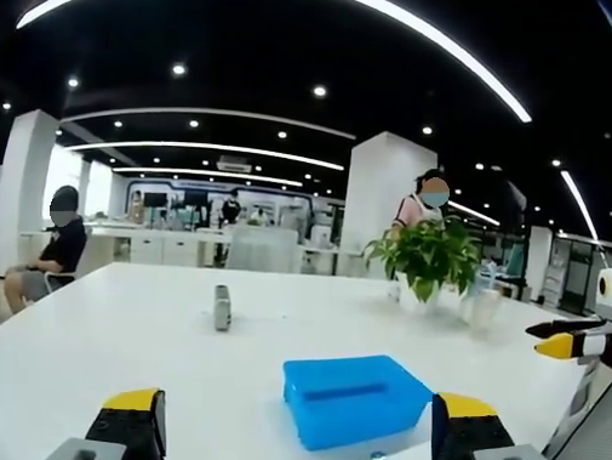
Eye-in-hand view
The distance between the lens and the point at (189,249) is 7.9 ft.
The range from the camera to the point at (492,359) is 1.4 ft.
From the point at (279,187) to the point at (347,135) it is 6.5 ft.
As far as I can tell, the point at (347,135) is 12.5 ft from the camera.
The point at (205,152) lies at roughly 16.3 ft from the camera.
Along the camera's viewing axis, the point at (249,176) is 16.7 ft out.
